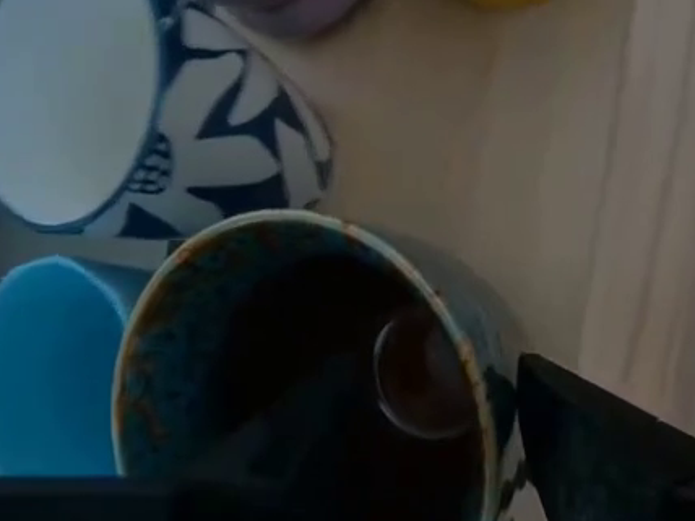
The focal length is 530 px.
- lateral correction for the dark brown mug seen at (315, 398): left
